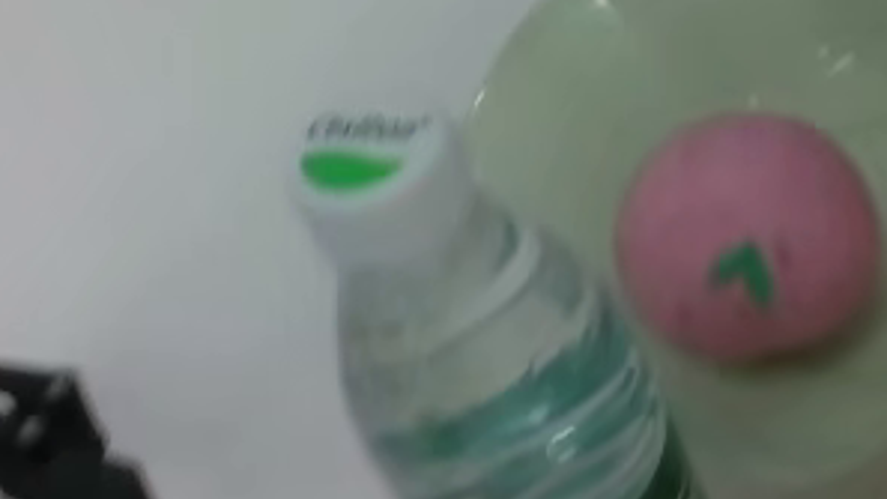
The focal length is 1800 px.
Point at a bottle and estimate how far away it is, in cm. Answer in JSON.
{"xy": [506, 407], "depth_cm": 34.1}
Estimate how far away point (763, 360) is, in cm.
47.3
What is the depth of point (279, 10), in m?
0.66
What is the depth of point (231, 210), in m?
0.59
